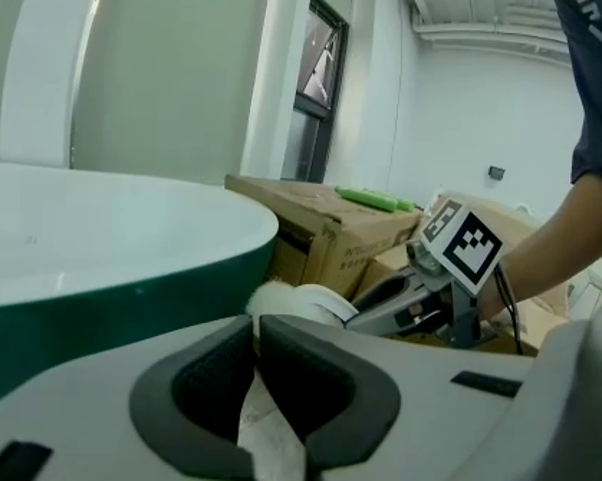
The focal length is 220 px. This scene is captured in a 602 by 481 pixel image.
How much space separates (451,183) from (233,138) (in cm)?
255.9

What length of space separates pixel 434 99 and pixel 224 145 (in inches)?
104.81

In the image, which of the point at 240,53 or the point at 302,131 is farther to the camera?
the point at 302,131

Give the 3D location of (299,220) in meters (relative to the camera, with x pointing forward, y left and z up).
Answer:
(0.455, 0.002, 0.042)

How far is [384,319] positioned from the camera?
0.24 m

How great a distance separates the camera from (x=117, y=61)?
41.8cm

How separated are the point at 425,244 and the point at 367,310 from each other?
0.10 metres

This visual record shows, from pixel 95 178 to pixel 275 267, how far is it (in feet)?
1.70

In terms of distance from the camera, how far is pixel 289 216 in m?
0.47

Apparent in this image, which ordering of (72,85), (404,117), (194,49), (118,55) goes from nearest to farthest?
(72,85) < (118,55) < (194,49) < (404,117)

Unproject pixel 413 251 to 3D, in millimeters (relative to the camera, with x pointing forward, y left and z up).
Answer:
(273, -143, -17)

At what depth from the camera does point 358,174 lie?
5.528ft

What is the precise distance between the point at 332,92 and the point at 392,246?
140.6cm

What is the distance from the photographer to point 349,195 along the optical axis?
0.76 metres

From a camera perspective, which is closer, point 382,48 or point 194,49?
point 194,49

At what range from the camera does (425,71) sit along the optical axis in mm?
2105

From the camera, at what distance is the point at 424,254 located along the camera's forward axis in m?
0.26

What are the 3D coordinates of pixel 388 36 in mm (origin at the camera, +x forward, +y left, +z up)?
(1358, -840, 1654)

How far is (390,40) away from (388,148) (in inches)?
38.31

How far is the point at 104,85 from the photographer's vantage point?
42.8 cm

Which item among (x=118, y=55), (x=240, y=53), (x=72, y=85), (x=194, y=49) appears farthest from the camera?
(x=240, y=53)

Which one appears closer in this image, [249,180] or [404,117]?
[249,180]

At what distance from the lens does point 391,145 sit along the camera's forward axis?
2.00m
